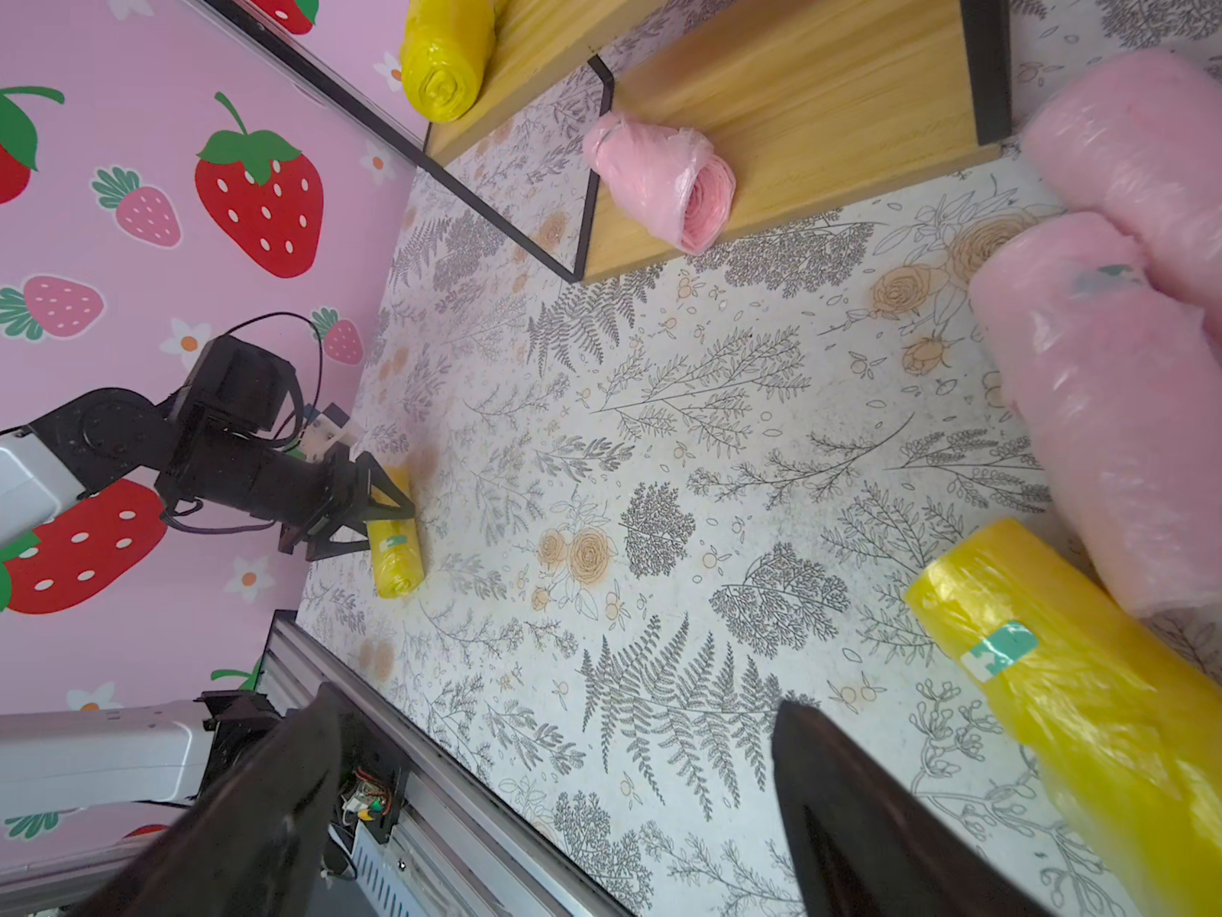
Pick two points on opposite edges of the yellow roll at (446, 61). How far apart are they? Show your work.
Actual size ≈ 5.0 cm
Edges: (400, 61), (487, 61)
Size in pixels = 487 - 400 = 87 px
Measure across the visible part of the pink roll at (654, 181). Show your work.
Actual size ≈ 7.2 cm
Edges: (628, 214), (696, 131)
Size in pixels = √((696 - 628)² + (214 - 131)²) = 107 px
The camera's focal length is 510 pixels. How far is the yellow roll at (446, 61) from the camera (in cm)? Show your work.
Depth = focal length × actual size / size in pixels = 510 × 5.0 / 87 = 29.3 cm
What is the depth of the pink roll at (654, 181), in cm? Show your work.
Depth = focal length × actual size / size in pixels = 510 × 7.2 / 107 = 34.3 cm
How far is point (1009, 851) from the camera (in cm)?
20.7
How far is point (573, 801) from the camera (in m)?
0.348
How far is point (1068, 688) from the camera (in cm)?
17.6
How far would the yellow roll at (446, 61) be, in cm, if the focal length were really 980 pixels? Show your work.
Depth = focal length × actual size / size in pixels = 980 × 5.0 / 87 = 56.3 cm
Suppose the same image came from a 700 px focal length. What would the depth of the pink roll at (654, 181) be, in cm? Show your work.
Depth = focal length × actual size / size in pixels = 700 × 7.2 / 107 = 47.1 cm
